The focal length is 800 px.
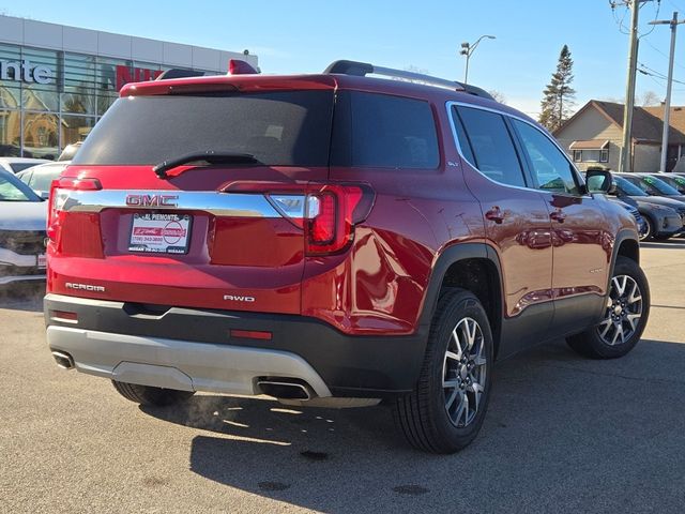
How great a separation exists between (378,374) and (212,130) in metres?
1.41

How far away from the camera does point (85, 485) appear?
3.72 meters

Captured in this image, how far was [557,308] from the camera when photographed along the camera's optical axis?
5.45m

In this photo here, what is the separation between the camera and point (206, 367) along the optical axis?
11.9ft

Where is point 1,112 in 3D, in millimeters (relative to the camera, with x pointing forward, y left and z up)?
(28109, 11937, 5041)

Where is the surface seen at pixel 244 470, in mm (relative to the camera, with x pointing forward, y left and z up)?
(3973, 485, -1057)

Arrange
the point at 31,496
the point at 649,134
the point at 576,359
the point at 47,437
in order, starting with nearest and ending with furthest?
the point at 31,496 → the point at 47,437 → the point at 576,359 → the point at 649,134

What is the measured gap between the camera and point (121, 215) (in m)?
3.93

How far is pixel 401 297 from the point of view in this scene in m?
3.73

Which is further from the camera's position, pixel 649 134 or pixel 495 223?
pixel 649 134

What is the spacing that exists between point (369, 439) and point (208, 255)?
1.50 metres

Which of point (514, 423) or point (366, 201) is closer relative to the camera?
point (366, 201)

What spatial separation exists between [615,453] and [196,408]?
8.16 ft

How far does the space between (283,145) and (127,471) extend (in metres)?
1.75

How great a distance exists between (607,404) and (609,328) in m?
1.51

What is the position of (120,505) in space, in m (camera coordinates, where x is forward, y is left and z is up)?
(3.51, 0.97, -1.09)

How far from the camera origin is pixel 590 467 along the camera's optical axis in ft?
13.4

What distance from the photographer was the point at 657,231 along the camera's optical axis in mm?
18812

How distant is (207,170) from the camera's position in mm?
3740

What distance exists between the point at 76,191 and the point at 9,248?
15.6 ft

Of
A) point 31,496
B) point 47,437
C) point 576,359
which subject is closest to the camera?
point 31,496

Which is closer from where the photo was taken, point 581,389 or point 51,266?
point 51,266

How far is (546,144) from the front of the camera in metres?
5.82
